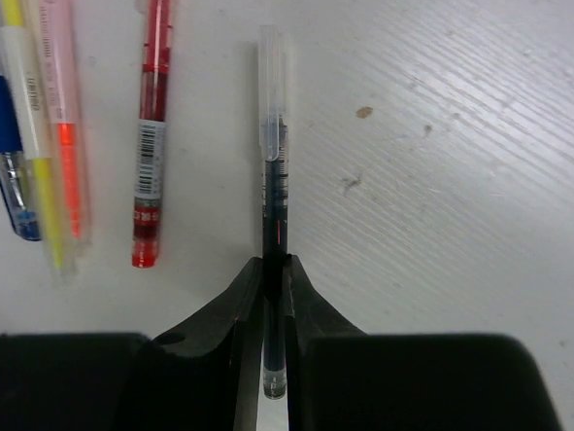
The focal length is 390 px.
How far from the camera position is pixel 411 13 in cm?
13.7

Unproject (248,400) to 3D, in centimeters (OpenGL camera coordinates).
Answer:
(-0.9, -4.4, -9.1)

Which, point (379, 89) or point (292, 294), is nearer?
point (292, 294)

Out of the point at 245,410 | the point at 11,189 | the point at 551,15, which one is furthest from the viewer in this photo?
the point at 11,189

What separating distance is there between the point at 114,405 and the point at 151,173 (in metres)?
0.128

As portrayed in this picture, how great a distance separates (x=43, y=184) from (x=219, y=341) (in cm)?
12.6

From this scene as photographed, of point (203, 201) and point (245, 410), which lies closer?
point (245, 410)

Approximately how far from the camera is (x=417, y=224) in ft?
0.498

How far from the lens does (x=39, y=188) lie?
0.512 feet

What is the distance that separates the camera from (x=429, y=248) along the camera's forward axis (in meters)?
0.153

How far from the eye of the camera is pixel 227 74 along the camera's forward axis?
14.6cm

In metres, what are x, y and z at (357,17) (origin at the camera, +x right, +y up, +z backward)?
(0.026, 0.072, -0.139)

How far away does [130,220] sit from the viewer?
158 millimetres

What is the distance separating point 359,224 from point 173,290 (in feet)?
0.272

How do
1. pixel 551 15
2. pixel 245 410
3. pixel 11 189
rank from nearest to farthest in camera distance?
1. pixel 245 410
2. pixel 551 15
3. pixel 11 189

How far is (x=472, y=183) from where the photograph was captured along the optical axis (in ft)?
0.483

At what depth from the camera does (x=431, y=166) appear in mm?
147

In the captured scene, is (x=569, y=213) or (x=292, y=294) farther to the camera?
(x=569, y=213)

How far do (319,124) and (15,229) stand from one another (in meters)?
0.132

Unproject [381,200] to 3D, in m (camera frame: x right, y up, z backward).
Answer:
(0.037, 0.006, -0.151)

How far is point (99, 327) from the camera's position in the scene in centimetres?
17.0

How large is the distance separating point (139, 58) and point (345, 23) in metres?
0.078

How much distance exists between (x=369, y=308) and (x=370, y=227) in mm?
35
